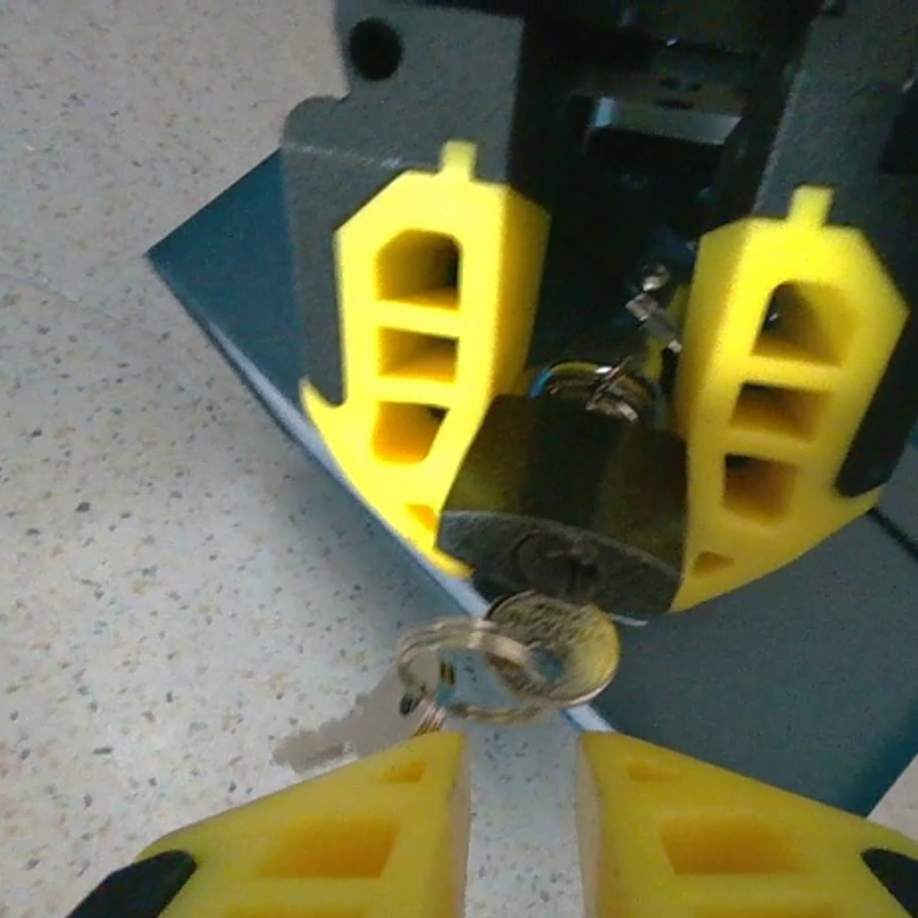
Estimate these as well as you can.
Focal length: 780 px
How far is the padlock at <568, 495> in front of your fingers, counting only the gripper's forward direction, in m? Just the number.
0.018
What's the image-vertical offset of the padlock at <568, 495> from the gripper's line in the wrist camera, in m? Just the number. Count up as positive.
+0.028
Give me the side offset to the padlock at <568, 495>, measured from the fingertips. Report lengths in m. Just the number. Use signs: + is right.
+0.006
